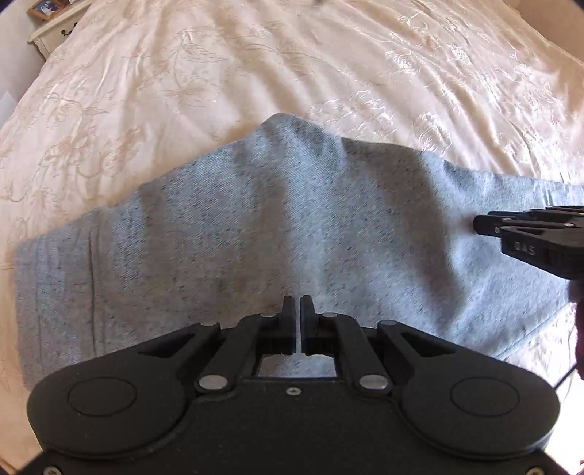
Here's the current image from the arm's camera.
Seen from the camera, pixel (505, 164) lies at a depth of 11.1in.
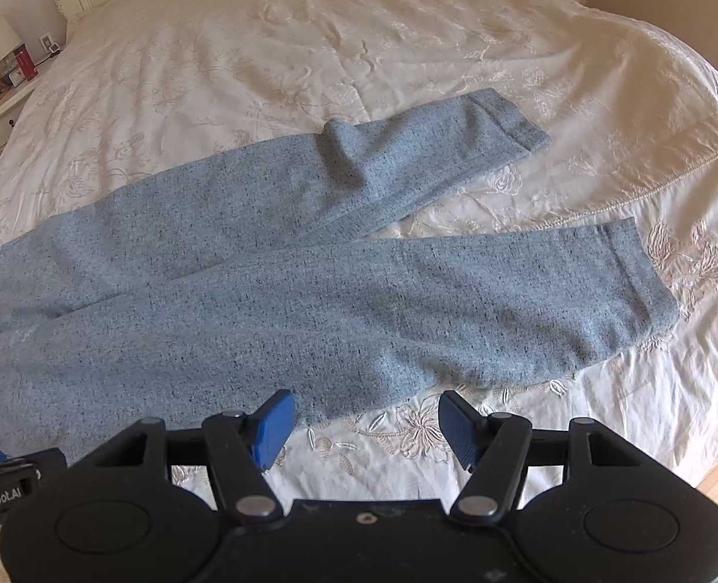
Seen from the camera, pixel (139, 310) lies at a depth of 13.5in.
